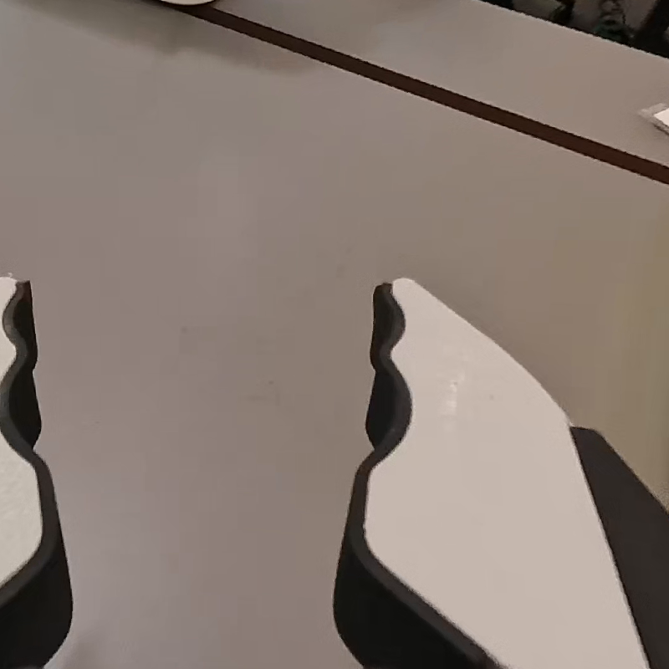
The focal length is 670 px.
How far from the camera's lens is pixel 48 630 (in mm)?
71

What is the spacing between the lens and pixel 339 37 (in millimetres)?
485

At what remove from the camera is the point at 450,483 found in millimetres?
85

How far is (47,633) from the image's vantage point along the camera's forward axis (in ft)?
0.232

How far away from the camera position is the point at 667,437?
312mm

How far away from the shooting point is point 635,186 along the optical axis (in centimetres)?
43.7

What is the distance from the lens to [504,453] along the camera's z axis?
9.1 cm

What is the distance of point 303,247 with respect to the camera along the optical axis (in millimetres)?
333
